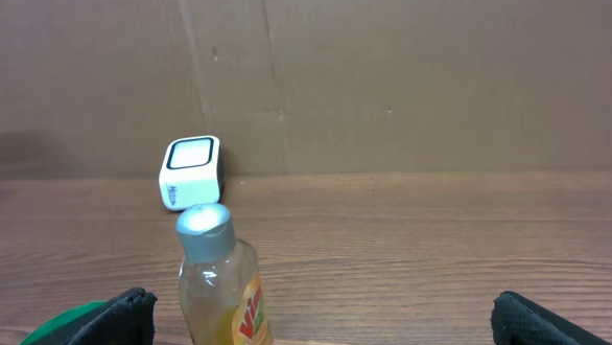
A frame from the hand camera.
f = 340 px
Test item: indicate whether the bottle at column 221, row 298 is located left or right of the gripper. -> left
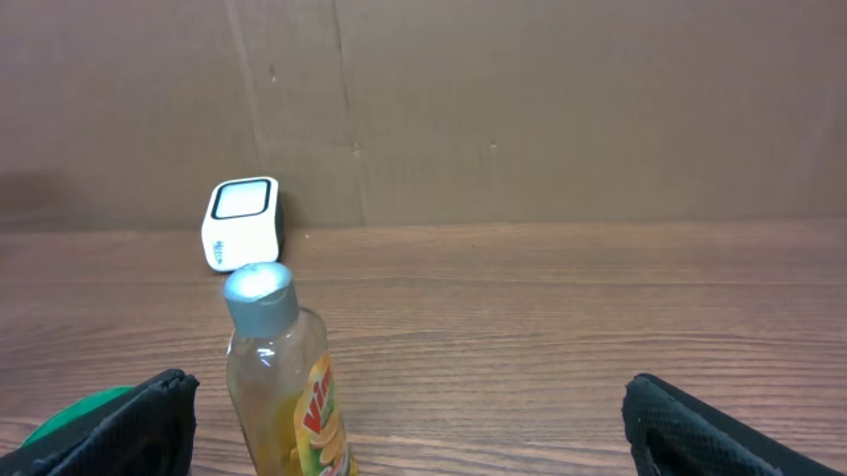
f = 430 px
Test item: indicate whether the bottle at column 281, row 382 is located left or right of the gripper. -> left
